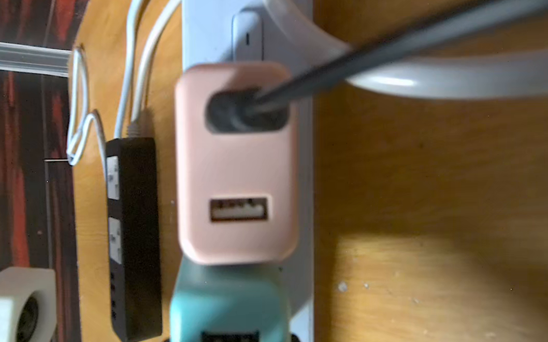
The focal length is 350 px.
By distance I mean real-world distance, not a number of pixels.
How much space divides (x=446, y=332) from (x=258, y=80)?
0.090 m

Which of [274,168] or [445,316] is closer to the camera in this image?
[274,168]

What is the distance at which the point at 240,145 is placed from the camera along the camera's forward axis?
7.2cm

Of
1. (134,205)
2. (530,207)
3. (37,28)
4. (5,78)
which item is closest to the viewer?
(530,207)

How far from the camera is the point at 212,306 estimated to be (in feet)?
0.231

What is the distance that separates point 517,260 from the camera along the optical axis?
98 millimetres

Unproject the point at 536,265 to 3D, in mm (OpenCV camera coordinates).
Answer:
(61, 21, 95)

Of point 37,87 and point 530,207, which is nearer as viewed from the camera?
point 530,207

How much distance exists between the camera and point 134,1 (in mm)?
281

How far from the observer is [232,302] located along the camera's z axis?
7.1 centimetres

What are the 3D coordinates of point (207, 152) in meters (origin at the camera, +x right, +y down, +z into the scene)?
(-0.014, -0.004, 0.071)

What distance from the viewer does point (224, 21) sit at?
111 millimetres

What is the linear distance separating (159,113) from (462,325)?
231 millimetres

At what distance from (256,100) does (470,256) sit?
75 millimetres

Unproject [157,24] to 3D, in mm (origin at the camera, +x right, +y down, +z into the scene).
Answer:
(-90, -105, 252)

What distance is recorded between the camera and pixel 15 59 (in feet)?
1.966

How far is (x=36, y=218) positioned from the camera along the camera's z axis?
2.027 feet

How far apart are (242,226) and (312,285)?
0.069 m

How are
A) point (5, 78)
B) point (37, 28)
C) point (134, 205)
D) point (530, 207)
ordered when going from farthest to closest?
1. point (5, 78)
2. point (37, 28)
3. point (134, 205)
4. point (530, 207)

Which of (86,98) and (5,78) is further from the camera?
(5,78)

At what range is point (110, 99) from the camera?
385mm
